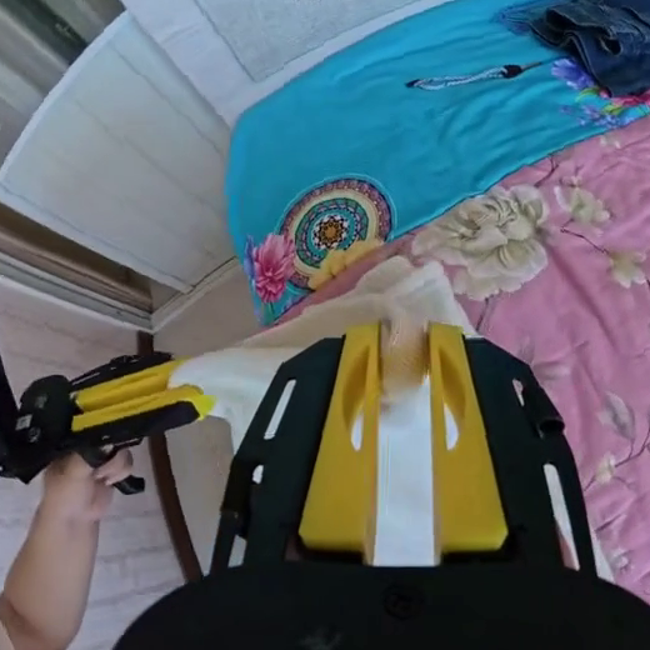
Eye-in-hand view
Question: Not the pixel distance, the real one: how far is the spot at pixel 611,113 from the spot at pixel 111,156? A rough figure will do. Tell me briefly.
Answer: About 40 in.

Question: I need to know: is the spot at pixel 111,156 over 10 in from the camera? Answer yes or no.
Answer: yes

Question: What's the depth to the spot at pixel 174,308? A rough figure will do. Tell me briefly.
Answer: About 55 in from the camera.

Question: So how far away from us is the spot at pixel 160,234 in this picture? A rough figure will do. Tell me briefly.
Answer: 40 in.

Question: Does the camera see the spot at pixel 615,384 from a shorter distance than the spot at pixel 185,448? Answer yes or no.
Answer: yes

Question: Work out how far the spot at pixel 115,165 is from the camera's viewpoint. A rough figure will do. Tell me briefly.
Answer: That's 30 in.

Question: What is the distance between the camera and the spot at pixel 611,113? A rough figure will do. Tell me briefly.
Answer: The depth is 12 in.

